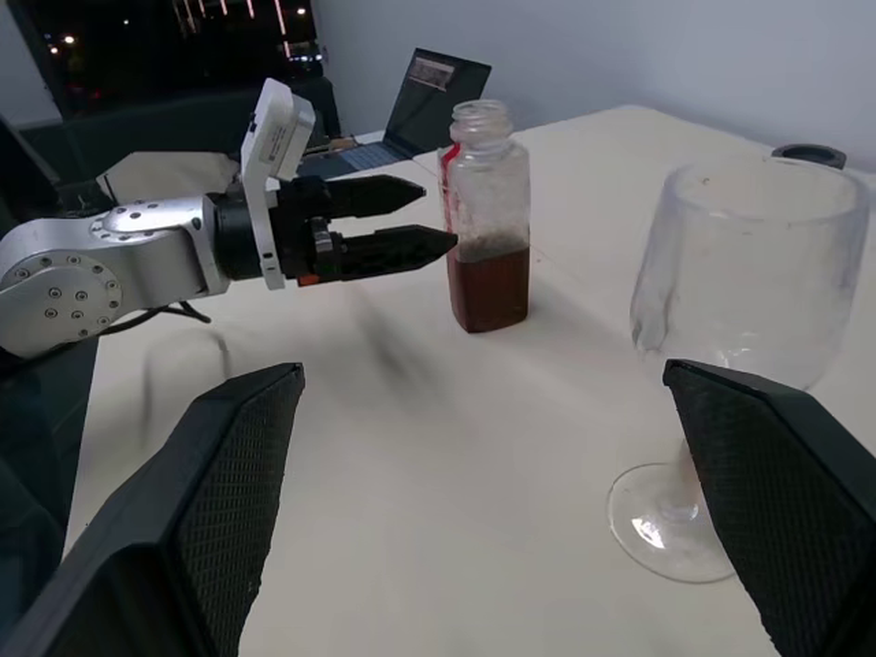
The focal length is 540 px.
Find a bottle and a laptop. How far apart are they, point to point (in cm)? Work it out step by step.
Bottle: pixel (485, 167), depth: about 33.5 cm
Laptop: pixel (440, 82), depth: about 106.4 cm
Gap in the image plane: about 39.0 cm
Depth gap = 106.4 - 33.5 = 72.9 cm
Total distance = sqrt(gap in the image plane^2 + depth gap^2) = sqrt(39.0^2 + 72.9^2) = 82.7 cm
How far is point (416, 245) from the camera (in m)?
0.33
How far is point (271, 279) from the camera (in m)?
0.33
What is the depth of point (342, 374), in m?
0.38
